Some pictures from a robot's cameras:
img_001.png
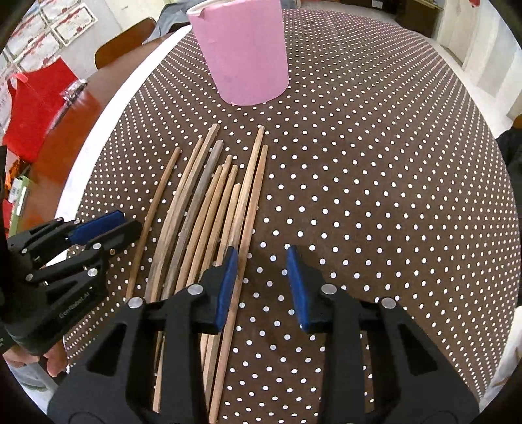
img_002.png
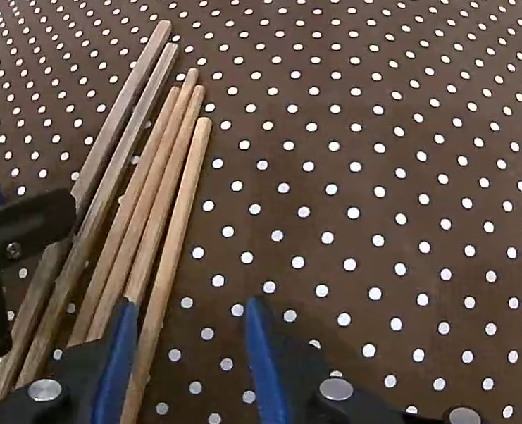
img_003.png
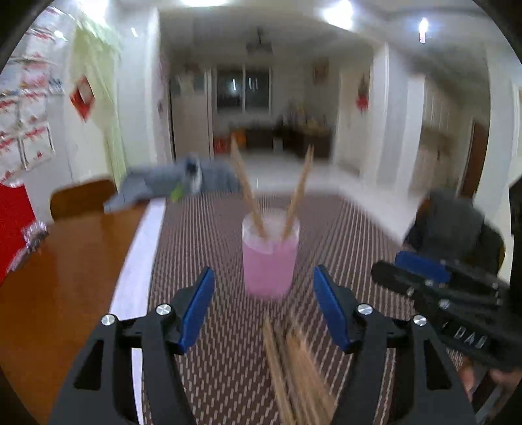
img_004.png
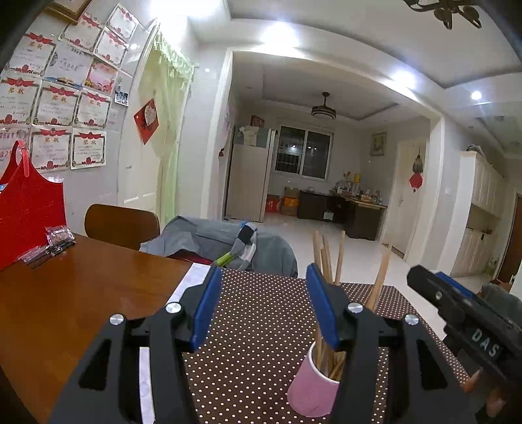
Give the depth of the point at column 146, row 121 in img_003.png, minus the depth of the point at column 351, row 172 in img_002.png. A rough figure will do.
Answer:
1548 mm.
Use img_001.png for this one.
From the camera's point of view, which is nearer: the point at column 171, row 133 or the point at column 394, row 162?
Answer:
The point at column 394, row 162.
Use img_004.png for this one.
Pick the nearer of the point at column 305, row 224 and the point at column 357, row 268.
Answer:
The point at column 357, row 268.
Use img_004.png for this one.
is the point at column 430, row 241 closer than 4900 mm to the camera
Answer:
Yep.
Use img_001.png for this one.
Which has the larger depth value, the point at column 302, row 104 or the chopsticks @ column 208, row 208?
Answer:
The point at column 302, row 104.
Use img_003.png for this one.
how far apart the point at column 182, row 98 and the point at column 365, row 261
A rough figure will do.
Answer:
3617 mm.
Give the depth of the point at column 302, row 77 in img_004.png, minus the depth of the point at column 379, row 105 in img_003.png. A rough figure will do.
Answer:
352 mm.
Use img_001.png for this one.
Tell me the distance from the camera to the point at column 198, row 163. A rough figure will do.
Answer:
182 mm.
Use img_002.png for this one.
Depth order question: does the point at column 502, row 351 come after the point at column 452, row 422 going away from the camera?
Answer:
Yep.
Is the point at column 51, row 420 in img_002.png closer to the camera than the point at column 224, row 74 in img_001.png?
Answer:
Yep.
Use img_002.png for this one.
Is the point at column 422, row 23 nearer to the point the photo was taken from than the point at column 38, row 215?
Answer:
Nope.
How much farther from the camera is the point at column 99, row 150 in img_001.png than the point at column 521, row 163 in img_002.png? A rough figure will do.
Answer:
78 mm.
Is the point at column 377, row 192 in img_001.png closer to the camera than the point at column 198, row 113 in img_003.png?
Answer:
Yep.
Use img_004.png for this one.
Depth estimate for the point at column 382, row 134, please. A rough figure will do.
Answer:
3457 mm.
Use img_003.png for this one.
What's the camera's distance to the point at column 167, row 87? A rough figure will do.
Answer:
2392 mm.
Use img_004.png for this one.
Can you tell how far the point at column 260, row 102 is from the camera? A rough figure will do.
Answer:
3933 mm.
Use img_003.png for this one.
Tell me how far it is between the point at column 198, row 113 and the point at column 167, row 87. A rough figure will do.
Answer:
778 mm.
